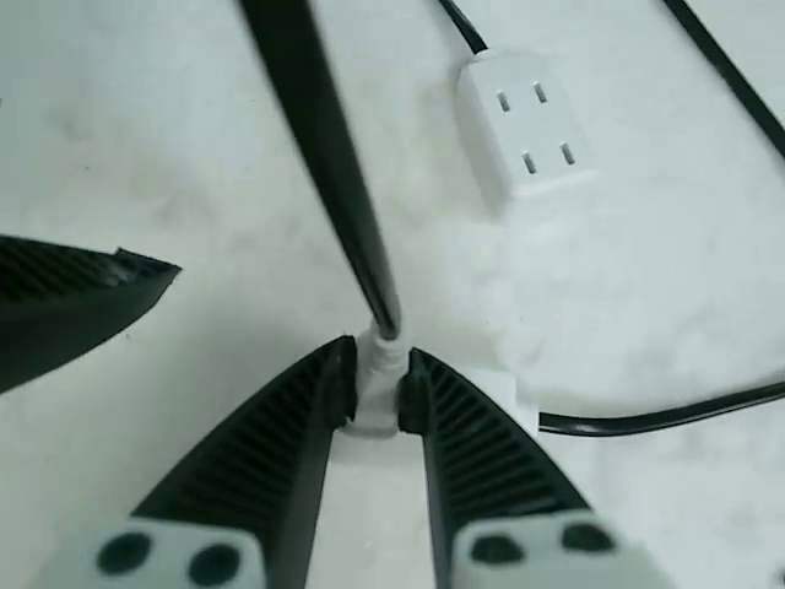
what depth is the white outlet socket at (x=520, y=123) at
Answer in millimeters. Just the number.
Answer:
165
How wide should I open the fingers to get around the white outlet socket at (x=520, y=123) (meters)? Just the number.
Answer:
0.034
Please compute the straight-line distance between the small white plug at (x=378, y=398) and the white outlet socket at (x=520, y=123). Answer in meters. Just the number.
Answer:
0.094
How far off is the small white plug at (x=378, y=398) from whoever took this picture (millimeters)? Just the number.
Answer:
124
